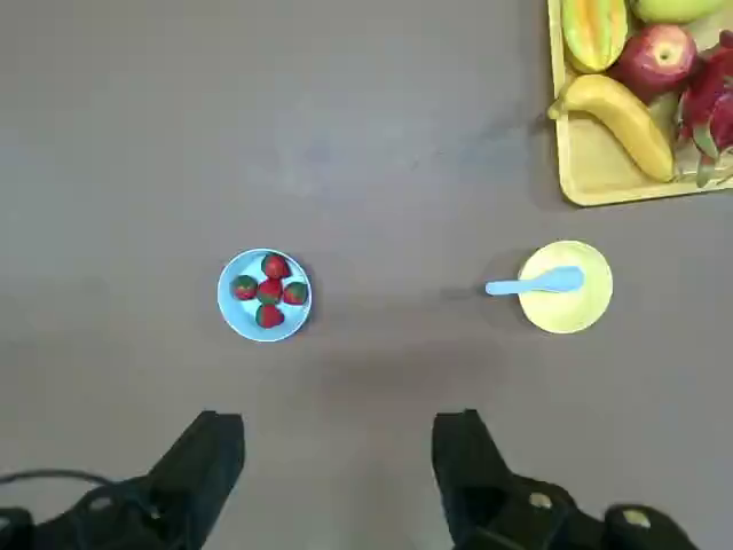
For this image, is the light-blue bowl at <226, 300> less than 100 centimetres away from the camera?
yes
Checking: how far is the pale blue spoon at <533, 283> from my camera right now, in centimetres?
Somewhere near 55.9 centimetres.
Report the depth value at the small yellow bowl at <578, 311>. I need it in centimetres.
Close to 57.9 centimetres.
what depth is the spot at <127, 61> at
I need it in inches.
I'd estimate 22.2 inches.
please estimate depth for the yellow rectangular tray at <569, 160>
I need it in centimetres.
About 55.2 centimetres.
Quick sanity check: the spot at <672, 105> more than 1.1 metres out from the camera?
no
